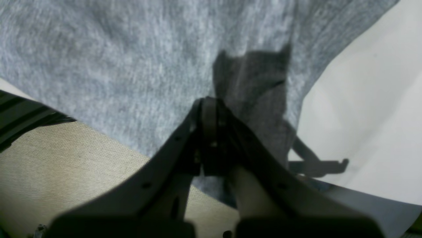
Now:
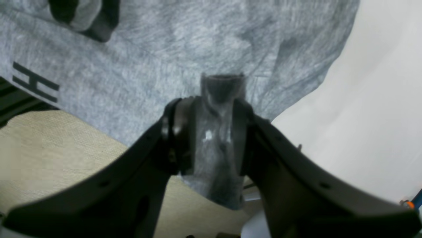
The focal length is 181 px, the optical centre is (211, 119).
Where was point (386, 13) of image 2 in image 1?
out of view
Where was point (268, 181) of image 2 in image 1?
on the gripper
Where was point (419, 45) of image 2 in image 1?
out of view
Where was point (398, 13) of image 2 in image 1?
out of view
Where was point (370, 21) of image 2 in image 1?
out of view
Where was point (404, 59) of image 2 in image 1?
out of view
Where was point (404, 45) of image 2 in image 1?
out of view
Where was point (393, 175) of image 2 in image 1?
out of view
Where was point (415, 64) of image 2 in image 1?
out of view
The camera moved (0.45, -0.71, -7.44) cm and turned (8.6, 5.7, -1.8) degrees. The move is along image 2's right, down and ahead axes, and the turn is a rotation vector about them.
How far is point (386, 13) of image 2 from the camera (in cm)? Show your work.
Match in image 1: out of view, so can't triangulate
Depth ≈ 13.4 cm
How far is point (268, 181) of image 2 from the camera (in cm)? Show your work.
Match in image 1: it moves with the camera, so can't triangulate
Depth ≈ 7.7 cm
